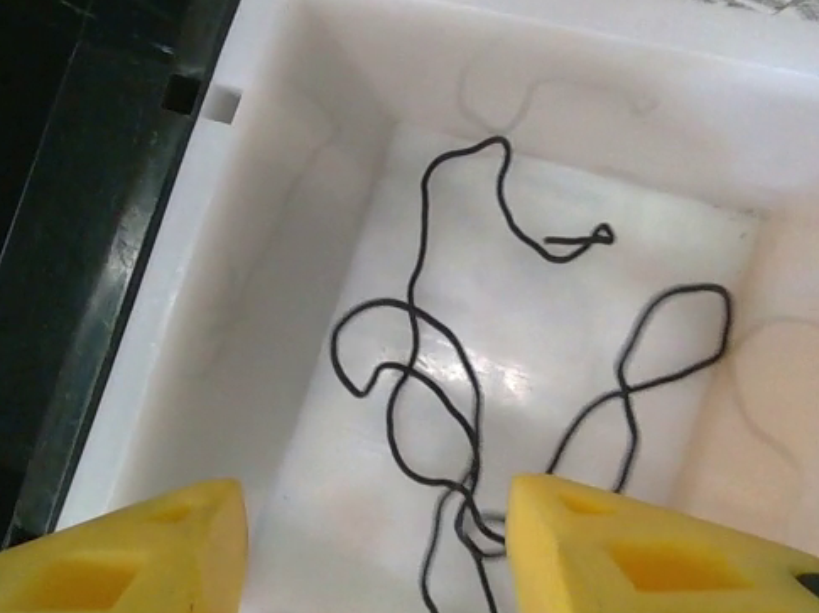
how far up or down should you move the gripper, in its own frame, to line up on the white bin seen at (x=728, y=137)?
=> 4.1 cm up
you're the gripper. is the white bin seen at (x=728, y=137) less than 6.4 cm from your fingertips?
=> No
